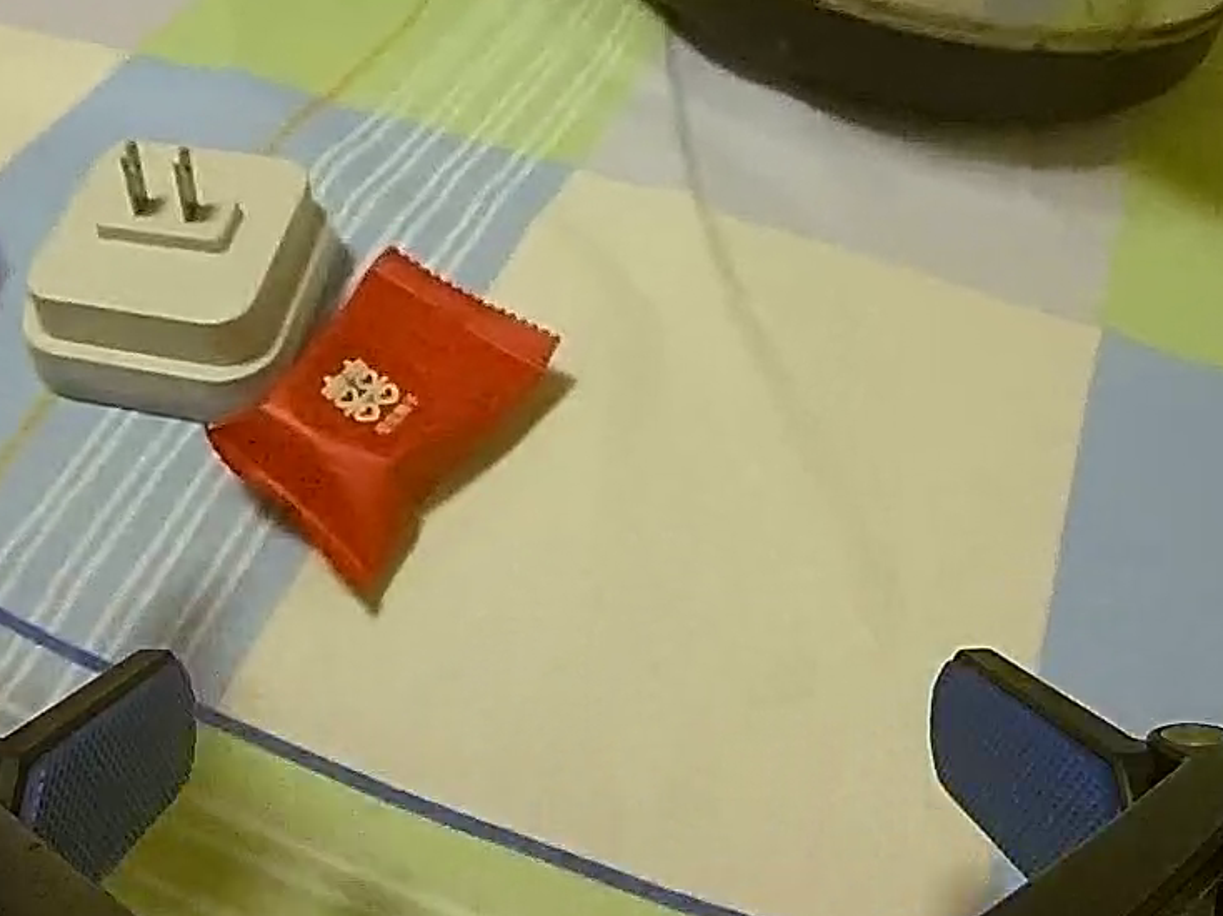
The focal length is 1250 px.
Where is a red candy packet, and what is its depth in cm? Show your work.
Location: (399, 387)
Endpoints: (307, 344), (457, 463)
Apparent size = √((457 - 307)² + (463 - 344)²) = 191 px
Real size ≈ 4.0 cm
Distance = focal length · real size / apparent size = 1250 · 4.0 / 191 = 26.2 cm
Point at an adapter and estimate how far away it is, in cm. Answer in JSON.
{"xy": [185, 273], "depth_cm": 25.7}
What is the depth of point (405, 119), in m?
0.336
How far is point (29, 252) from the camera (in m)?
0.299
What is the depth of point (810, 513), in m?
0.254
